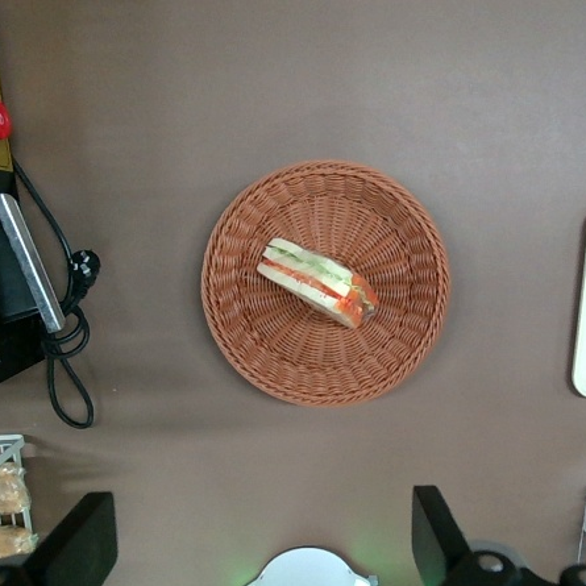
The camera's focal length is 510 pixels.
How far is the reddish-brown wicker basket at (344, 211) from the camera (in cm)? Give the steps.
Actual size ≈ 29.2 cm
Edge pixels: (202, 283), (448, 283)
Size in pixels = 448 − 202 = 246 px
Distance from the camera = focal length × actual size / size in pixels = 510 × 29.2 / 246 = 60.5 cm
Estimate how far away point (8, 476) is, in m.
0.639
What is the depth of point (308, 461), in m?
0.708
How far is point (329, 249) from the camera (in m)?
0.638
